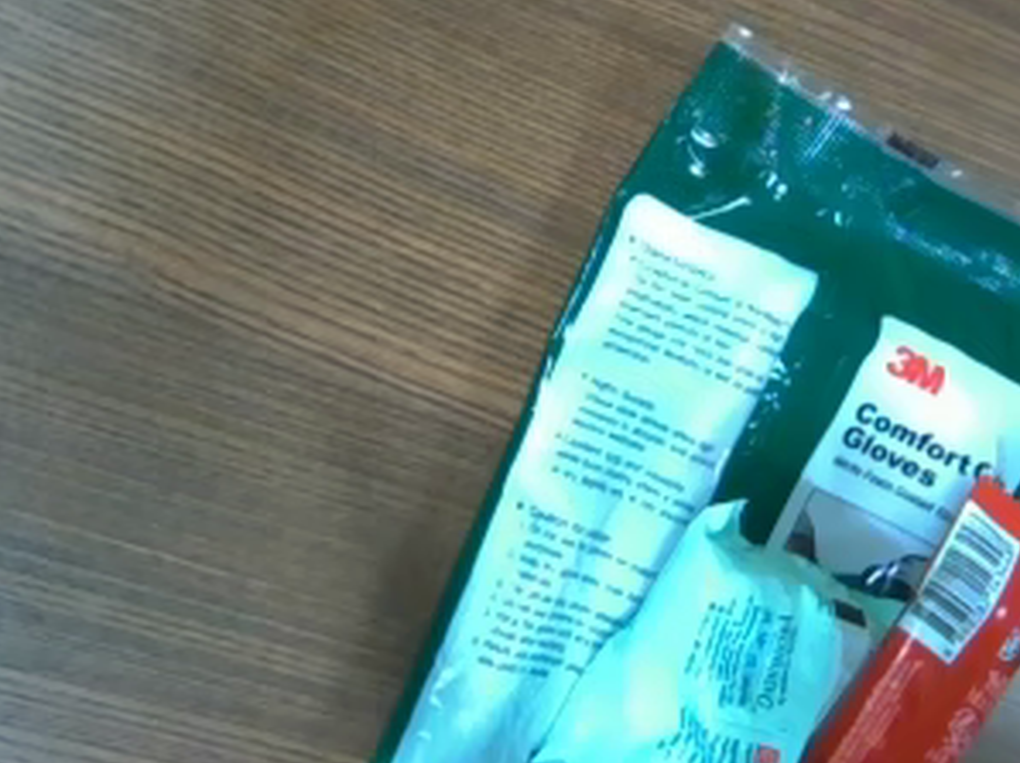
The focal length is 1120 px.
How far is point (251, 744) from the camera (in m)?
0.266
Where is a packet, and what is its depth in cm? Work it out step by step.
Location: (891, 744)
Opposite edges: (882, 653), (983, 717)
Span in the image = sqrt((983 - 882)**2 + (717 - 653)**2) = 120 px
Physical span ~ 2.7 cm
Depth = focal length * physical span / span in the image = 1120 * 2.7 / 120 = 25.2 cm
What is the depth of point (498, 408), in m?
0.274
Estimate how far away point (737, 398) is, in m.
0.269
